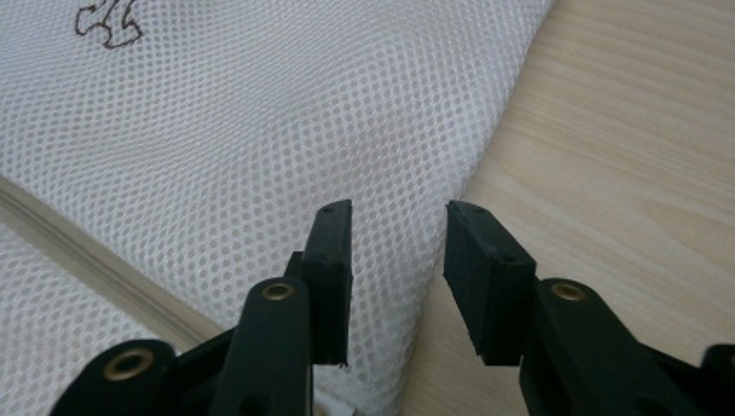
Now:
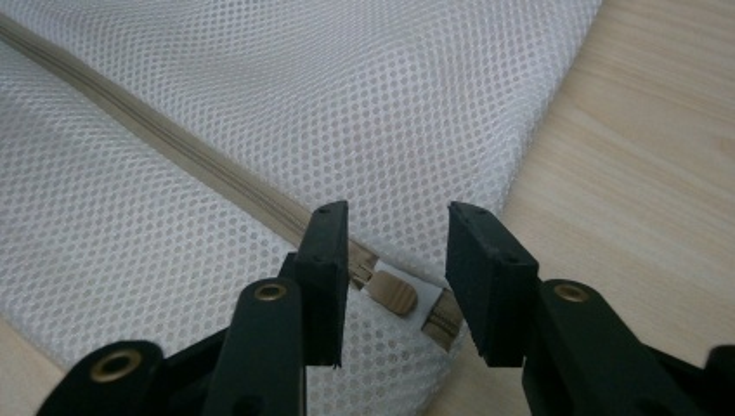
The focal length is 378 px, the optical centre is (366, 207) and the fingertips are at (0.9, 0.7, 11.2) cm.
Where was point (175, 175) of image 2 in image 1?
[52, 276]
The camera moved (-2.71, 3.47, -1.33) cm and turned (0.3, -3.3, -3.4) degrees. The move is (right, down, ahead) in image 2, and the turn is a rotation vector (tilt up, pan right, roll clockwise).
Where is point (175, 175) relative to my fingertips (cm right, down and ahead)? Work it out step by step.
Same point in image 1: (52, 276)
Lens distortion: small
With the camera's turn undone = (52, 276) rotated by (-0.3, 3.3, 3.4) degrees = (84, 258)
Disparity in x = 84 - 175 = -91 px
Pixels from centre = 84 - 366 = -282 px
Depth = (focal length · move right - pixels from centre · move ahead) / disparity = (378 · (-2.71) - (-282) · (-1.33)) / (-91) = (-1024.38 - 375.06) / (-91) = -1399.44 / (-91) = 15.4 cm
Right of the camera = (x - centre x) · depth / focal length = (175 - 366) · 15.4 / 378 = -7.8 cm
Down from the camera = (y - centre y) · depth / focal length = (175 - 207) · 15.4 / 378 = -1.3 cm
Offset = (right, down, depth) - fingertips = (-7.8, -1.3, 15.4) - (0.9, 0.7, 11.2) = (-8.7, -2.0, 4.2) cm
Between the fingers? no
